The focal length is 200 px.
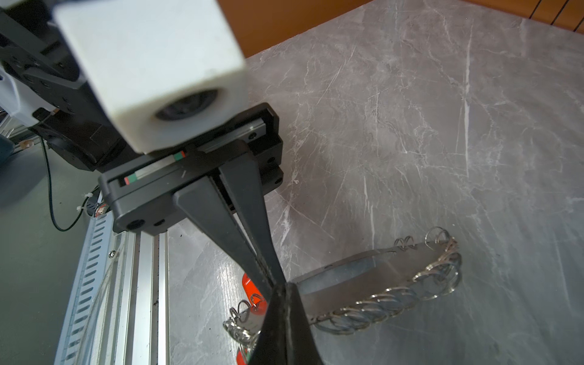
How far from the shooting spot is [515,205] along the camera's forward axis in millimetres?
215

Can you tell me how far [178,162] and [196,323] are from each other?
19.7 centimetres

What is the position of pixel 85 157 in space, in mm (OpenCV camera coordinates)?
(-259, -23, 267)

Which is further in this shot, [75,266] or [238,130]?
[75,266]

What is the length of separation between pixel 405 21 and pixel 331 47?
171mm

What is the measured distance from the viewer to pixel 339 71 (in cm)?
41.0

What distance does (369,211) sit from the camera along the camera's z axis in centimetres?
24.6

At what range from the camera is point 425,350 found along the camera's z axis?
0.171 meters

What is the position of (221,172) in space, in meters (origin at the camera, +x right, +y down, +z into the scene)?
(-0.033, -0.002, 0.107)

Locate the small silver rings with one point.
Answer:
(379,303)

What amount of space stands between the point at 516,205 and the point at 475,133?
0.100 meters

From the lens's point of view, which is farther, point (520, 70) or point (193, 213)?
point (520, 70)

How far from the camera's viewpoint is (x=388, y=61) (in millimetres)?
394

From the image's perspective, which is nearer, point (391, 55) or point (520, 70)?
point (520, 70)

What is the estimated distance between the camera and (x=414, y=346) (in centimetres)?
17.4

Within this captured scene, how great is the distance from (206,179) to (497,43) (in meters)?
0.527

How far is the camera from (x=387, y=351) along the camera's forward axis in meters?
0.176

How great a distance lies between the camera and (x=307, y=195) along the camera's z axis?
0.276m
